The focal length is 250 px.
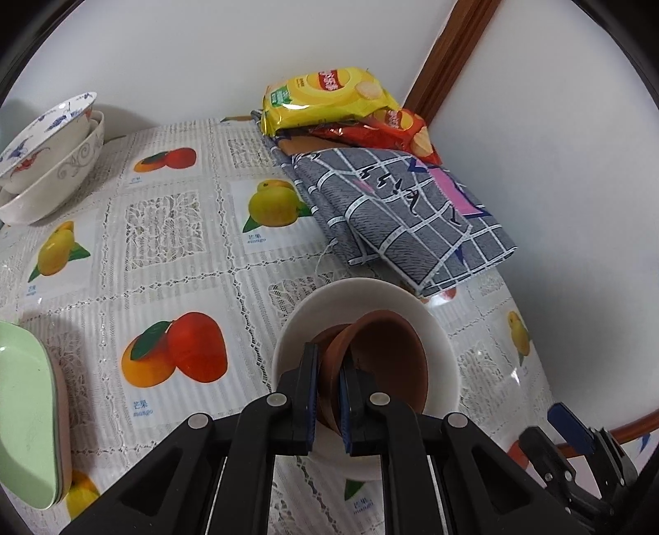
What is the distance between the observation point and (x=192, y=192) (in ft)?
0.735

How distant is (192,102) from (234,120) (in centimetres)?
8.2

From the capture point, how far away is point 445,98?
395mm

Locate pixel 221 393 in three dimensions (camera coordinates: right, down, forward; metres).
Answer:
(-0.071, 0.073, 0.152)

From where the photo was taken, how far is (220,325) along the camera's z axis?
0.174 m

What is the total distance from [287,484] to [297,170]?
283 millimetres

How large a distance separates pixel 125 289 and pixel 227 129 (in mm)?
273

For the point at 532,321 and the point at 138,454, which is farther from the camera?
the point at 532,321

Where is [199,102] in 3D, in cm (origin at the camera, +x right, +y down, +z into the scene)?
(-20.0, -29.4, 28.8)

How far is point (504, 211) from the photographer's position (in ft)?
1.245

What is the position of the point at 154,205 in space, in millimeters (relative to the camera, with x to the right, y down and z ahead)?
(-171, -81, 203)

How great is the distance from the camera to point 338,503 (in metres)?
0.131

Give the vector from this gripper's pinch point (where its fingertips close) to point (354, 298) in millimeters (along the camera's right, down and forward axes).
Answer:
(19, -27, 31)

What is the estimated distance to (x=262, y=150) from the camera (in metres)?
0.292

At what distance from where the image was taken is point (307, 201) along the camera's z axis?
25.2 cm

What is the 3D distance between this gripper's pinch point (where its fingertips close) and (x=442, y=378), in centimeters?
8.6

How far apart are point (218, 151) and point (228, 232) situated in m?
0.144

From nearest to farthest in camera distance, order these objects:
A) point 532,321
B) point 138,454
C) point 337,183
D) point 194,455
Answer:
point 194,455, point 138,454, point 337,183, point 532,321

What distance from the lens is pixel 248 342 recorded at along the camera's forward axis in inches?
6.89

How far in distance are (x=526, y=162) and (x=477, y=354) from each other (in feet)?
1.189

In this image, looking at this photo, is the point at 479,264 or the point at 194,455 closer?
the point at 194,455

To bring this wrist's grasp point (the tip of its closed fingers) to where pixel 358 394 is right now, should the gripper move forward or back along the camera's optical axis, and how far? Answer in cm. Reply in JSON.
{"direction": "back", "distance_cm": 4.9}

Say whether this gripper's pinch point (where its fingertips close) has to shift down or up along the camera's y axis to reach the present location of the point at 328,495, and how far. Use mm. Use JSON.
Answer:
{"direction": "down", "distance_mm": 112}

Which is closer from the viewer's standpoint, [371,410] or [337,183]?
[371,410]

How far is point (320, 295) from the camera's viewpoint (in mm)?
146

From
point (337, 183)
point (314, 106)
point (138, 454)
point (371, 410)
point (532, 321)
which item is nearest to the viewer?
point (371, 410)

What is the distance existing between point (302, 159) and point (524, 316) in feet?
1.573
